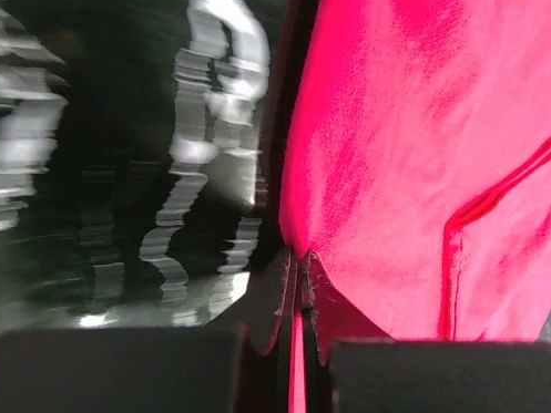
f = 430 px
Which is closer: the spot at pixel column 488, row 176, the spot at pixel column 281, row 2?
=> The spot at pixel column 281, row 2
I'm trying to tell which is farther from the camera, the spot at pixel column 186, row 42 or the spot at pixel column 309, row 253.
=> The spot at pixel column 309, row 253
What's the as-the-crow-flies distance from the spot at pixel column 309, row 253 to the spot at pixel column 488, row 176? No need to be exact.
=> Approximately 102mm
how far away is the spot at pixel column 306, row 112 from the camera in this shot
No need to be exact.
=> Approximately 130mm
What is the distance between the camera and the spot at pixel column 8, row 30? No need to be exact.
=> Approximately 90mm
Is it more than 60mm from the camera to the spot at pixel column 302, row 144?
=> Yes
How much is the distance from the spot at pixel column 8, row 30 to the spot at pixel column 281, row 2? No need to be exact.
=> Approximately 63mm
